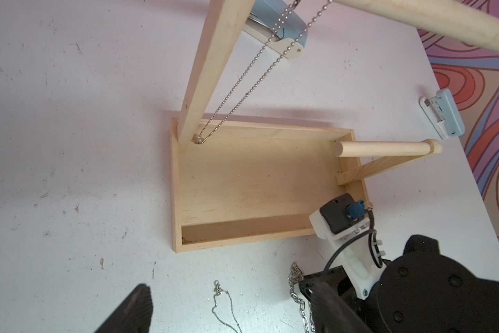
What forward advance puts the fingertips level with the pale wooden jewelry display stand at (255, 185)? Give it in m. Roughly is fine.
0.23 metres
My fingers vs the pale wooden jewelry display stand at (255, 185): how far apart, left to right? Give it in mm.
Right: 38 millimetres
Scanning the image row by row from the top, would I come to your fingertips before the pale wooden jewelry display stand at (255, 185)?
No
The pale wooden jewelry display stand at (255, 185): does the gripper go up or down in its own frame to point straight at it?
Down
